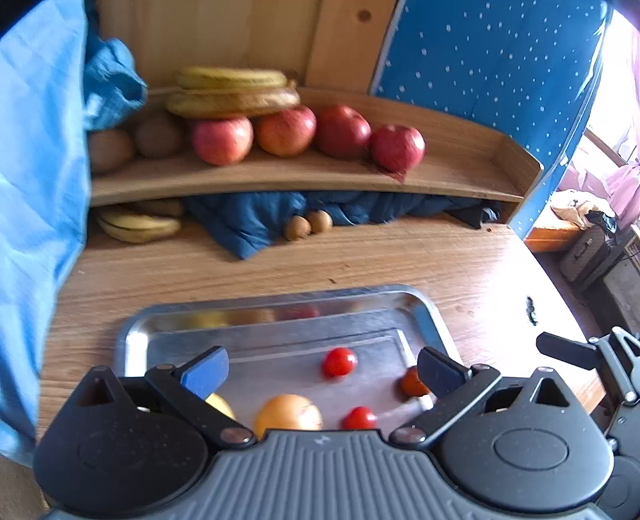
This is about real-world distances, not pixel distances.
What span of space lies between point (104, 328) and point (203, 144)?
201 mm

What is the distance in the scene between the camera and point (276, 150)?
0.305 m

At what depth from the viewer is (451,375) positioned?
4.04 inches

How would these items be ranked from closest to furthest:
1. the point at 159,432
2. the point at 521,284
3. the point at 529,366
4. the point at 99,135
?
1. the point at 159,432
2. the point at 99,135
3. the point at 529,366
4. the point at 521,284

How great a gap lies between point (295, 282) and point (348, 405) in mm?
133

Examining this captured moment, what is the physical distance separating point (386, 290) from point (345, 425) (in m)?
0.143

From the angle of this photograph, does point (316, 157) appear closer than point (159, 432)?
No

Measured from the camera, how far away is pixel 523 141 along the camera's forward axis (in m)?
0.434

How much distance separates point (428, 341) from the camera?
0.284 metres

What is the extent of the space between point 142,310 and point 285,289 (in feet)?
0.463

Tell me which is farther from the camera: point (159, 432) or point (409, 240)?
point (409, 240)

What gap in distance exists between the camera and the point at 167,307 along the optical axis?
0.234 meters

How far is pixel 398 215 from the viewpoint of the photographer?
1.282ft

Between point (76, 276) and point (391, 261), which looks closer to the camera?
point (76, 276)

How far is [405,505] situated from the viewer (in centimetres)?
3.9

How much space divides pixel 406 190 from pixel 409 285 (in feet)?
0.413

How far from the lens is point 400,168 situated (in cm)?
33.8

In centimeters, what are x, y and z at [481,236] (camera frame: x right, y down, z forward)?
(25.6, -6.5, 42.8)

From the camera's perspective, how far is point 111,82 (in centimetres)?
19.2

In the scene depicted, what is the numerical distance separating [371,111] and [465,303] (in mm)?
281

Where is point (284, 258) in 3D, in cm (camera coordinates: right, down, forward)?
(-4.1, -2.0, 31.8)

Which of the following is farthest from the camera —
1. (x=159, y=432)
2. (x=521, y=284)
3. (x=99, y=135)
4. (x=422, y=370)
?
(x=521, y=284)

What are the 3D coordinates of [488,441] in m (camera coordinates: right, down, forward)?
(0.038, 0.037, 0.052)
